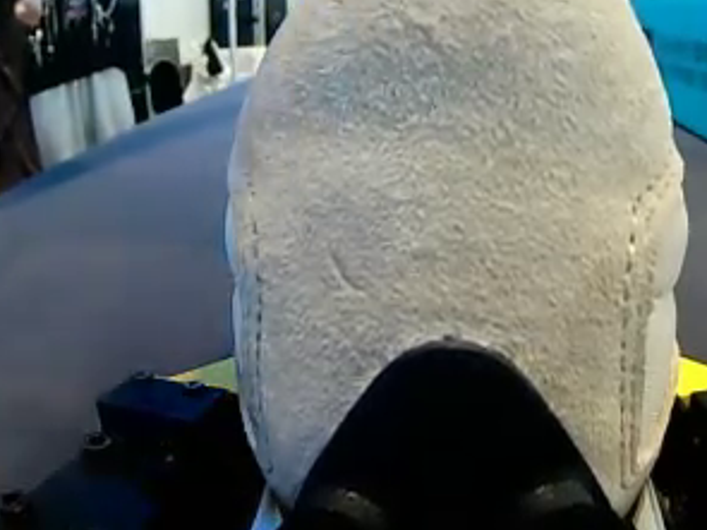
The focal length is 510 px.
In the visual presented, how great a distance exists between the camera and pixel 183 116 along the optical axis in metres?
0.620

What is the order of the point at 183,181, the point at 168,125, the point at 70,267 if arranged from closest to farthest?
the point at 70,267, the point at 183,181, the point at 168,125

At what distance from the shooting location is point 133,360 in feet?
0.595

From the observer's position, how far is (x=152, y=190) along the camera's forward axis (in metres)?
0.360

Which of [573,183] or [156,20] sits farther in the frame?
[156,20]

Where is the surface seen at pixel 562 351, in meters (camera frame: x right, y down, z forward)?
(0.026, 0.012, 0.061)

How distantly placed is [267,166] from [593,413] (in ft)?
0.184

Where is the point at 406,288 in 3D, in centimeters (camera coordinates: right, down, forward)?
(0.7, 0.3, 6.3)

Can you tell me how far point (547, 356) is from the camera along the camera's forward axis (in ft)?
0.200

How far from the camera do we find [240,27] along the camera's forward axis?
4.273 meters

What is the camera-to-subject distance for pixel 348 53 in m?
0.060

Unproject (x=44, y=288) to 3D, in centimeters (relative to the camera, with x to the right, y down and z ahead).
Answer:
(-16.4, 2.1, 23.1)

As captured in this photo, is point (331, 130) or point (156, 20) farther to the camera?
point (156, 20)

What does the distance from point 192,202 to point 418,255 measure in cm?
29.5

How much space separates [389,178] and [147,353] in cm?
15.7

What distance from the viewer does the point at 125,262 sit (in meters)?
0.256

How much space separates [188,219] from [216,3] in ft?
15.645

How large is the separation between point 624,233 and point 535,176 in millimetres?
15

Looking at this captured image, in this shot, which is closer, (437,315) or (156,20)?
(437,315)

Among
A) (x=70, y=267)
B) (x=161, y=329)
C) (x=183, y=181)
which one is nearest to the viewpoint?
(x=161, y=329)

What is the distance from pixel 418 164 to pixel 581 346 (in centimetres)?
3.2

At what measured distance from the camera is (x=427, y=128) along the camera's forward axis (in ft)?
0.195

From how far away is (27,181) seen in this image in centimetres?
41.1
